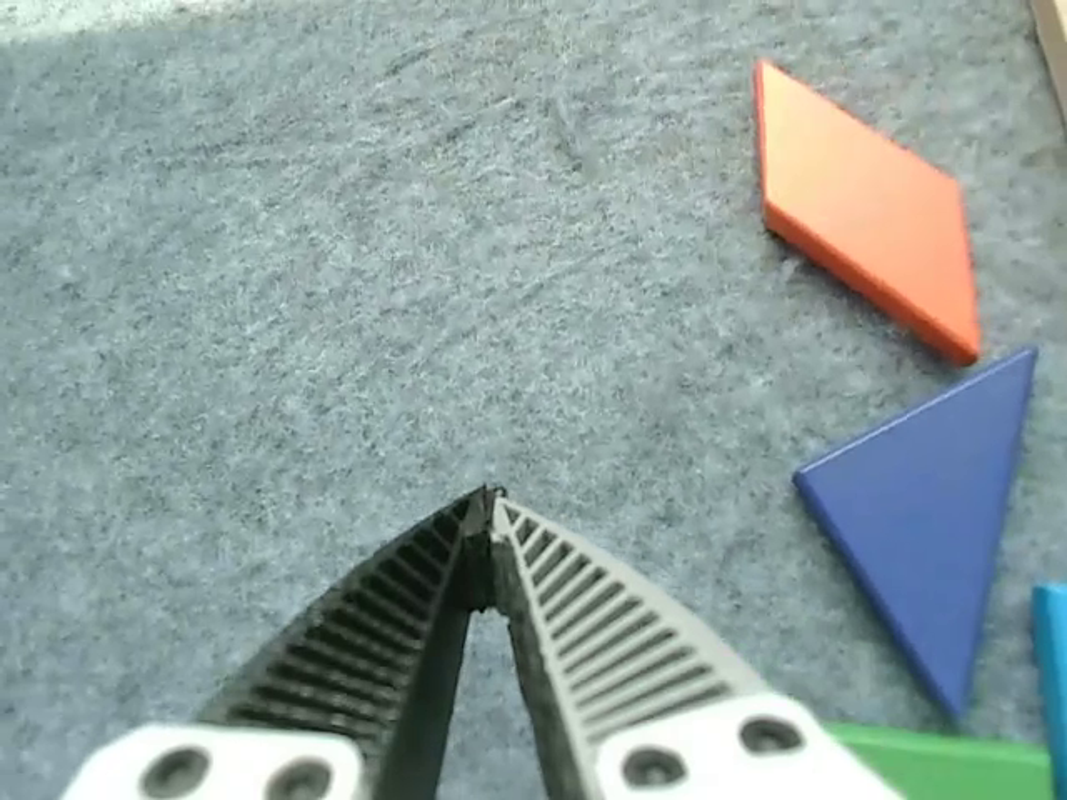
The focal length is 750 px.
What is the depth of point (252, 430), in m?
0.176
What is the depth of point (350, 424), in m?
0.171
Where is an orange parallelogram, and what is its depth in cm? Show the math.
Position in the image: (851, 199)
Edge pixels: (826, 268), (910, 151)
Size in the image = √((910 - 826)² + (268 - 151)²) = 144 px
Real size ≈ 2.6 cm
Depth = focal length · real size / size in the image = 750 · 2.6 / 144 = 13.5 cm
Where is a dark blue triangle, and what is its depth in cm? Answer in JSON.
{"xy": [909, 499], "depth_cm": 13.0}
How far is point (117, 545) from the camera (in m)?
0.178
